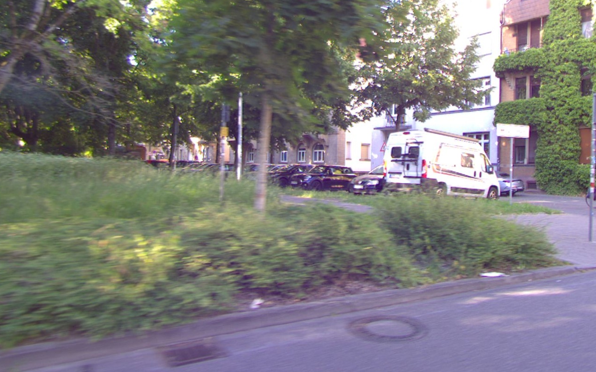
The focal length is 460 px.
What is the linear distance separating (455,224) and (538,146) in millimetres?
23501

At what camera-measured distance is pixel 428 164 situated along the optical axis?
15.8m

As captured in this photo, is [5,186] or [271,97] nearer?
[271,97]

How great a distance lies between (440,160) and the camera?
53.1 feet

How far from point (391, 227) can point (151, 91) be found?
86.2 ft

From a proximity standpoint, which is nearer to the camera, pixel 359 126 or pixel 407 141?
pixel 407 141

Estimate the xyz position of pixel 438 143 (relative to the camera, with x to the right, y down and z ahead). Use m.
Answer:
(4.99, -1.44, 15.96)

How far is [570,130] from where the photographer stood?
25316mm

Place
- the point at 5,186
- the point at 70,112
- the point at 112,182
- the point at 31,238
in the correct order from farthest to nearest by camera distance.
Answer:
the point at 70,112, the point at 112,182, the point at 5,186, the point at 31,238

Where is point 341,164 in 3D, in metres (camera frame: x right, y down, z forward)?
(4.28, -1.99, 44.78)

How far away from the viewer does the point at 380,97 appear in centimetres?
2157

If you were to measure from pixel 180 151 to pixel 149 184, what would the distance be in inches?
2742

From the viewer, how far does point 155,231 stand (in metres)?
5.58

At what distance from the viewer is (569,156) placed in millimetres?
25322

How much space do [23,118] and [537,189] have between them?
3148 centimetres

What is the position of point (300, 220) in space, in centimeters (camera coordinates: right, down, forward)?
(4, 39, 550)

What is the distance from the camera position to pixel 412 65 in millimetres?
19995

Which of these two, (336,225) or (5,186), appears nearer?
(336,225)

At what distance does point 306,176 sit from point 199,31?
17.8 metres

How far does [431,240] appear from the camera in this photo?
22.1ft

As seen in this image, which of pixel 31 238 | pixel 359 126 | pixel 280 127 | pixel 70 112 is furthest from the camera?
pixel 359 126

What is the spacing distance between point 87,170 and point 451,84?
1679 cm

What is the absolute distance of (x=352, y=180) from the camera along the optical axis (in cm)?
1902
